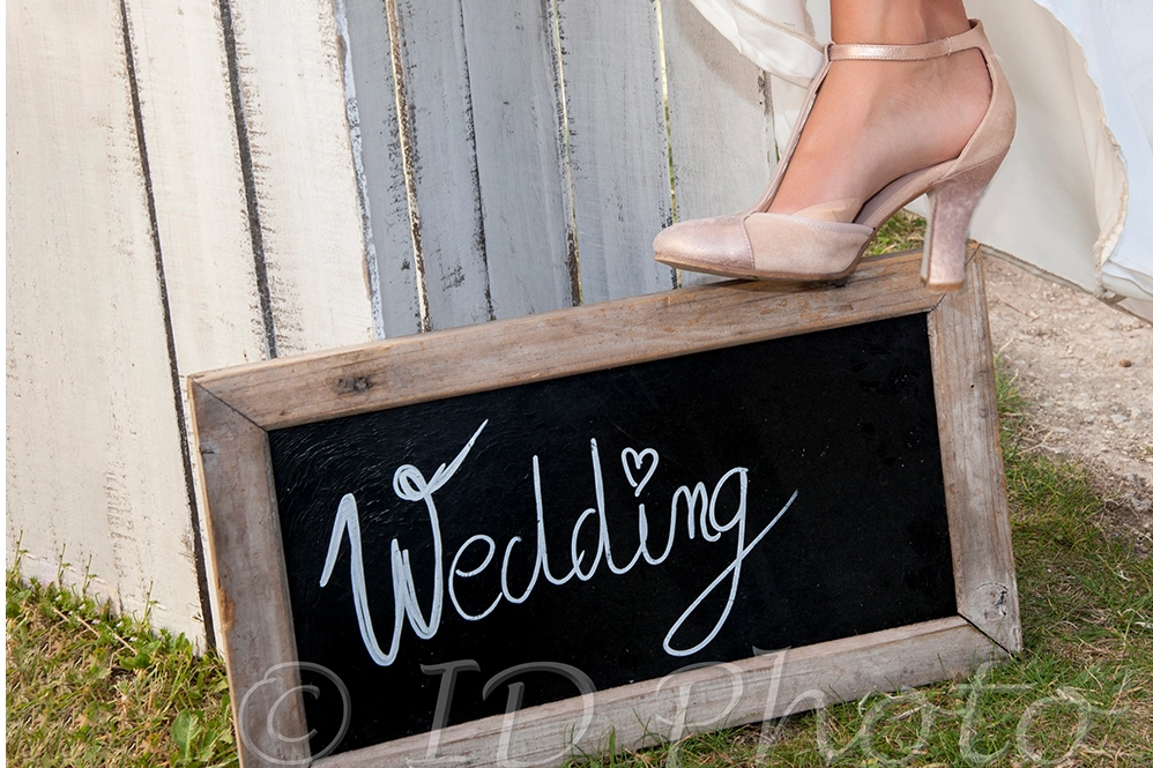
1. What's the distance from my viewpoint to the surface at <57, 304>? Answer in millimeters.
Roughly 1491 mm from the viewpoint.
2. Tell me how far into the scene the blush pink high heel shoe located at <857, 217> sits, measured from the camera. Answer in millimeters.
Somewhere near 1354 mm.
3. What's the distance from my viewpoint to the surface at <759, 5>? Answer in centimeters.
I'd estimate 143.2 cm.
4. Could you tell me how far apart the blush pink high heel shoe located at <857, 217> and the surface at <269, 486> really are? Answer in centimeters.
I get 38.7 cm.
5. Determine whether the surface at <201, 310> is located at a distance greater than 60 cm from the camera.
yes
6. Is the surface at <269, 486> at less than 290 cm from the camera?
yes
